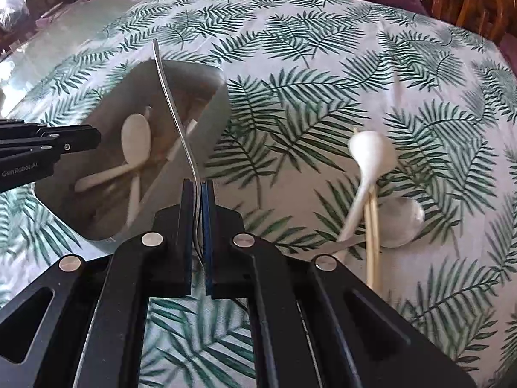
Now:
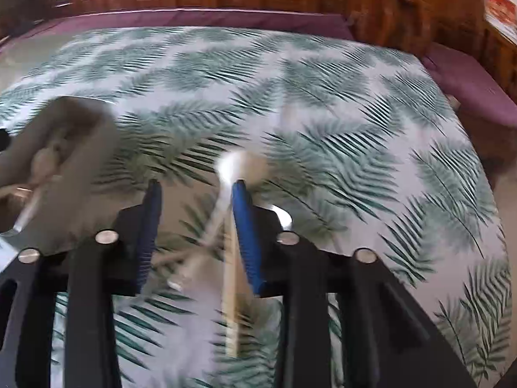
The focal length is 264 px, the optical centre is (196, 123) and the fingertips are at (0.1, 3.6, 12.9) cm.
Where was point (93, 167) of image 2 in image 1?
[208, 145]
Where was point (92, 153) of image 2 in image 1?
[207, 129]
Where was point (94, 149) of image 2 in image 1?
[207, 122]
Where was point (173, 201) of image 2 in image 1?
[304, 189]
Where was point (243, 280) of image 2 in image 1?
[381, 280]
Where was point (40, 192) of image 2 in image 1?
[144, 179]
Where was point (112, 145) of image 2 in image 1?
[225, 118]
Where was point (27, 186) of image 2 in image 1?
[123, 172]
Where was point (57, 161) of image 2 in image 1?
[150, 138]
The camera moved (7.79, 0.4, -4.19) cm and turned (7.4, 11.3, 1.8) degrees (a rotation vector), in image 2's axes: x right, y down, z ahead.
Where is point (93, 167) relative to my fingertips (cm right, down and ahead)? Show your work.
Same point in image 1: (208, 145)
Lens distortion: too large to triangulate
Depth ≈ 28.1 cm
Right of the camera ≈ -11.8 cm
Down from the camera ≈ 5.0 cm
From the fingertips = (right, down, depth) - fingertips = (-11.8, 5.0, 28.1) - (0.1, 3.6, 12.9) = (-11.9, 1.4, 15.2) cm
Would closing now pinch that exact spot? no
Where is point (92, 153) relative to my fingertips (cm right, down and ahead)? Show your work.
Same point in image 1: (207, 129)
Lens distortion: too large to triangulate
Depth ≈ 27.7 cm
Right of the camera ≈ -11.6 cm
Down from the camera ≈ 3.4 cm
From the fingertips = (right, down, depth) - fingertips = (-11.6, 3.4, 27.7) - (0.1, 3.6, 12.9) = (-11.7, -0.2, 14.8) cm
Would closing now pinch that exact spot? no
